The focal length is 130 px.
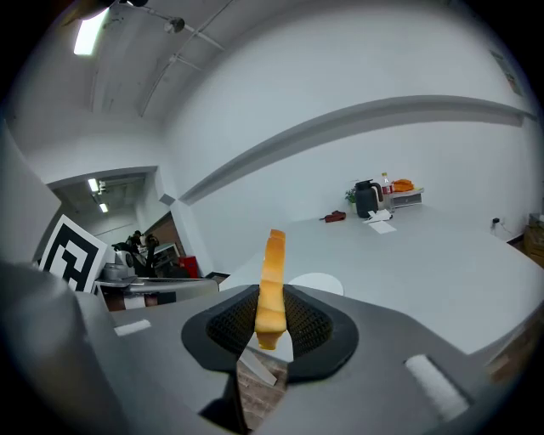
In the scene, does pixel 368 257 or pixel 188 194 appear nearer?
pixel 368 257

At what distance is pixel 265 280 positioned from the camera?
0.358 feet

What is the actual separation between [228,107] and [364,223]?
58.11 inches

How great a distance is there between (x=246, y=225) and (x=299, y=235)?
2.529 ft

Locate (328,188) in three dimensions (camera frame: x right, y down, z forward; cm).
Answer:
(41.9, -22.9, 90.3)

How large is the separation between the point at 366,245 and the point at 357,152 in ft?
2.34

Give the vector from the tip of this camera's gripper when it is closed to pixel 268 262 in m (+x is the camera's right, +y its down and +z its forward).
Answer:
(0.003, -0.010, 0.015)

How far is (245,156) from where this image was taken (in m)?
1.11

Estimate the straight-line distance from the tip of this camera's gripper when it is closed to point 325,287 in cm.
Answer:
24.1

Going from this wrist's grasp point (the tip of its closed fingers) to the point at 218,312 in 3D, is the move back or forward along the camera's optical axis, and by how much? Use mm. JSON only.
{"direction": "back", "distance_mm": 48}

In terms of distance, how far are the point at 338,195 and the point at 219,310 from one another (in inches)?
39.13

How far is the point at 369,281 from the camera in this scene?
0.24 m

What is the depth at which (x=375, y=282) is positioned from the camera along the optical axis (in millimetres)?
233

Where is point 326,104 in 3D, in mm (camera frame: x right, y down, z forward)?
(358, -758, 642)

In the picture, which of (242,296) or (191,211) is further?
(191,211)

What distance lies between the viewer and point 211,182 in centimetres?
145.7

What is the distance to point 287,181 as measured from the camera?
103.7 centimetres

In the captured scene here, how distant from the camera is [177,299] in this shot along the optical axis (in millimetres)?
95

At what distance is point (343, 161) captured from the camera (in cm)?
80.9

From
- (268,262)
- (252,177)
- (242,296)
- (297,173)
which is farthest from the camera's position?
(252,177)

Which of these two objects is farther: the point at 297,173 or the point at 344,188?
the point at 297,173

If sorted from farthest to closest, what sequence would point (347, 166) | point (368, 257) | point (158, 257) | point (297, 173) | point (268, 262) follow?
point (158, 257) > point (297, 173) > point (347, 166) > point (368, 257) > point (268, 262)

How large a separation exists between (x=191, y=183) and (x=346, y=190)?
5.612 feet

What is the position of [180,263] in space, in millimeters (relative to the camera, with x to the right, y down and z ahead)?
(-1440, 708, 1699)

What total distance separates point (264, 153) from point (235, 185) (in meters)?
0.45

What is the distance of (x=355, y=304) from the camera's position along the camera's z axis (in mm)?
60

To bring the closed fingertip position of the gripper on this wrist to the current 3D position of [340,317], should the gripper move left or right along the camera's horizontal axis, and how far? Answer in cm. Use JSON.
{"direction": "right", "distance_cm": 4.1}
